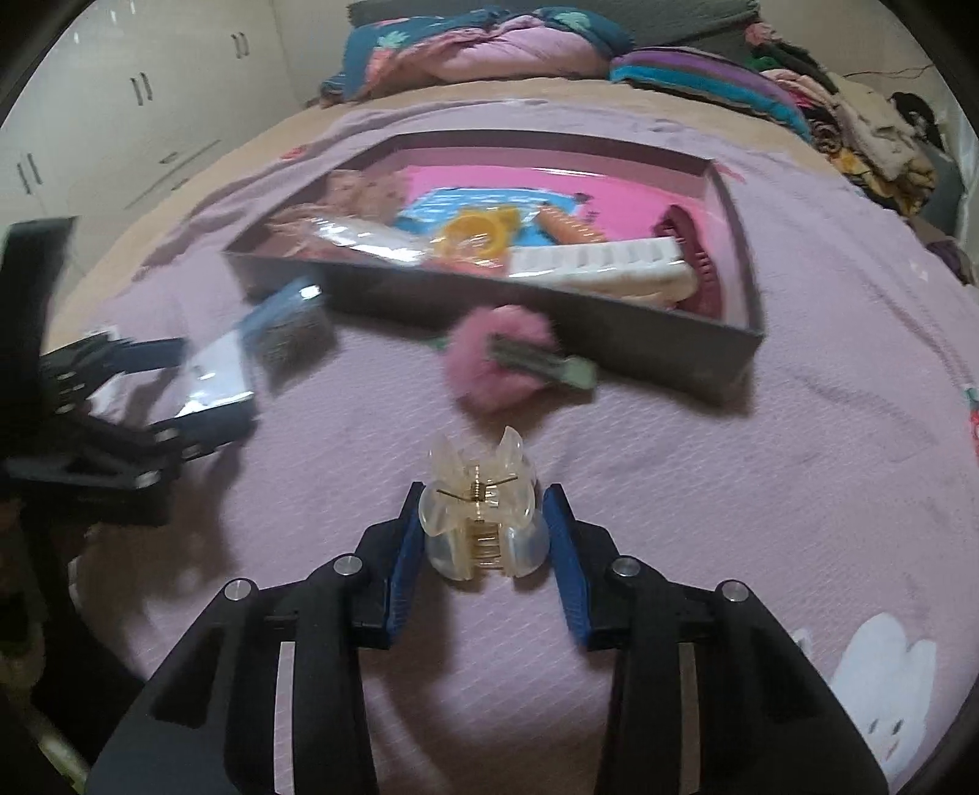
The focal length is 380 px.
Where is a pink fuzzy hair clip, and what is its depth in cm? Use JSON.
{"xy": [501, 354], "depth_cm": 12.1}
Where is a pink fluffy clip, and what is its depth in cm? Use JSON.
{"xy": [487, 388], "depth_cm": 12.3}
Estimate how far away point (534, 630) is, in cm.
9.7
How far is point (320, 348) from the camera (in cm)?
17.0
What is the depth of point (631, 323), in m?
0.121
